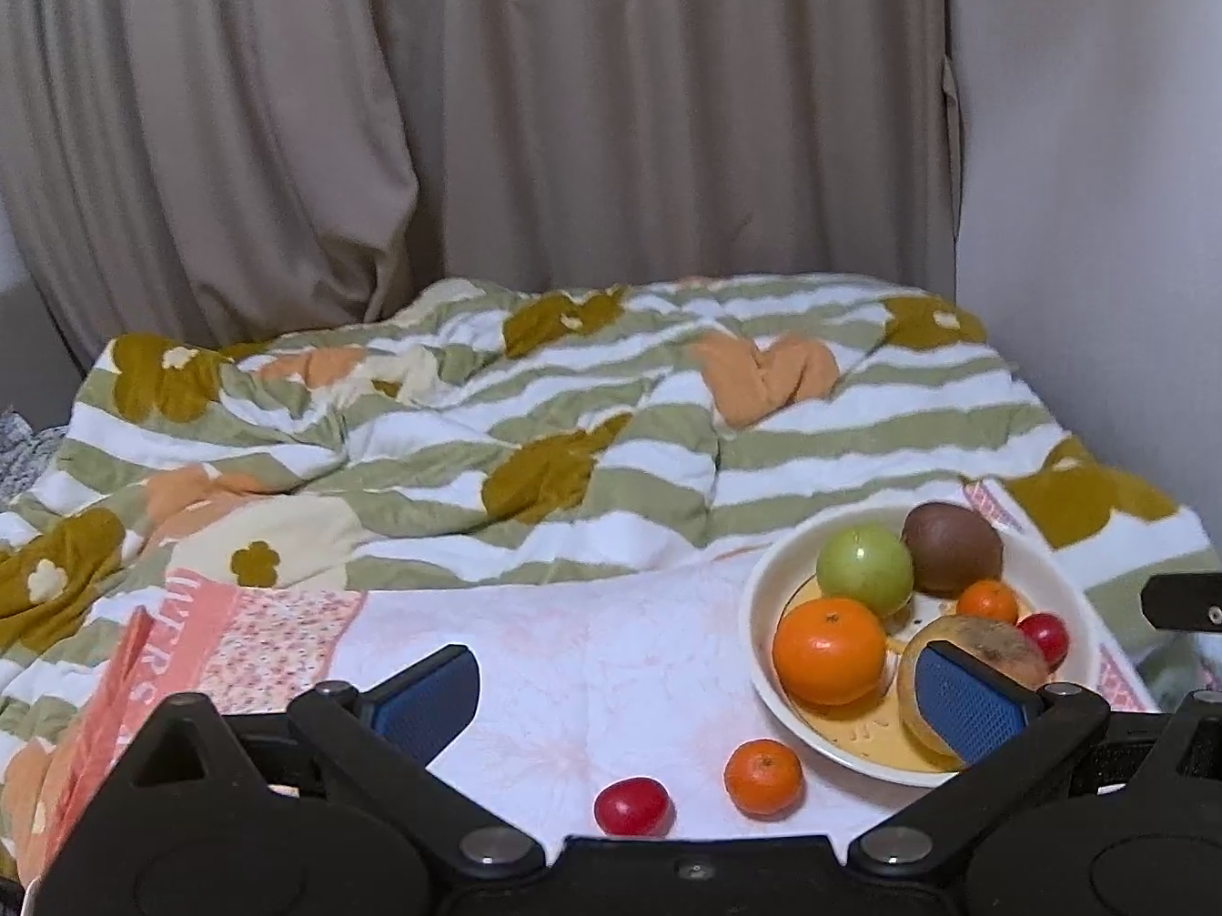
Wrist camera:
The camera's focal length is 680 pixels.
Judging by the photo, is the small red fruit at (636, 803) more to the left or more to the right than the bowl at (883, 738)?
Left
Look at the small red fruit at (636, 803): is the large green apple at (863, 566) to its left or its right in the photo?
Right
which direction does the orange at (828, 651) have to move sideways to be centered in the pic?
Left
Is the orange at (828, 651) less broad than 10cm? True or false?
True
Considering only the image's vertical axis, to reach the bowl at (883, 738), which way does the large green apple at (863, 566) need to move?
Down
